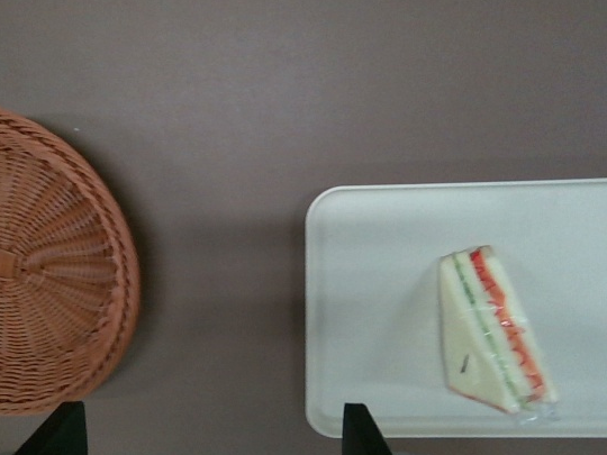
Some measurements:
Work out how long the sandwich is. (Unit: centimeters)
Answer: 14.8 centimeters
Estimate the distance between the camera and the cream tray. (Unit: centimeters)
Answer: 42.7 centimeters
What is the distance between the camera and the sandwich? (Unit: centimeters)
Answer: 37.1 centimeters
